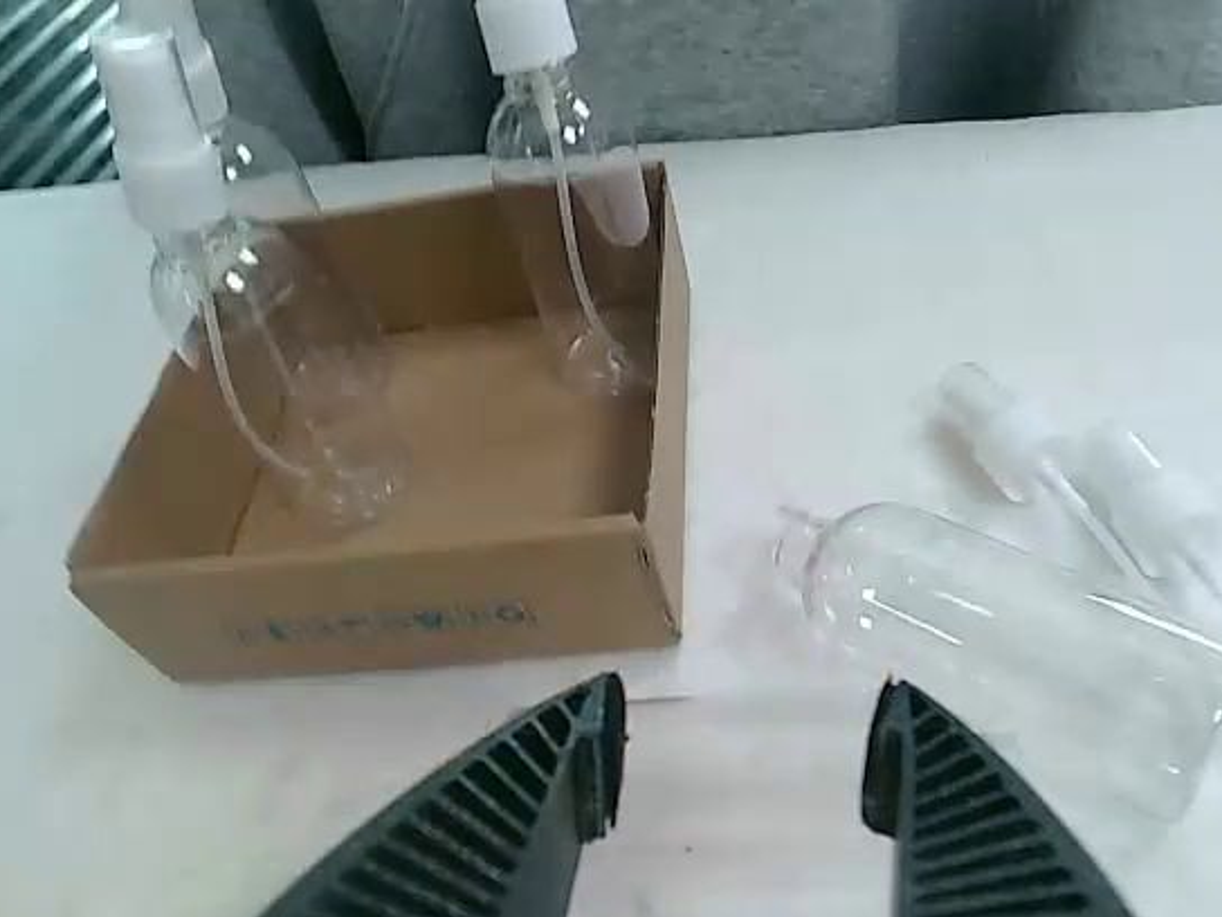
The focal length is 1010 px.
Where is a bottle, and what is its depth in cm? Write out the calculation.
Position in the image: (567, 174)
Edges: (505, 211), (640, 170)
Span in pixels = sqrt((640 - 505)^2 + (211 - 170)^2) = 141 px
Actual span: about 4.5 cm
Distance from the camera = focal length * actual span / span in pixels = 1010 * 4.5 / 141 = 32.2 cm
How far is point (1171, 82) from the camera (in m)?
0.420
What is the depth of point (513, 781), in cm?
11.2
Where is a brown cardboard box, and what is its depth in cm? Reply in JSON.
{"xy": [533, 540], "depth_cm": 25.0}
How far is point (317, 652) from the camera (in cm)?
30.0
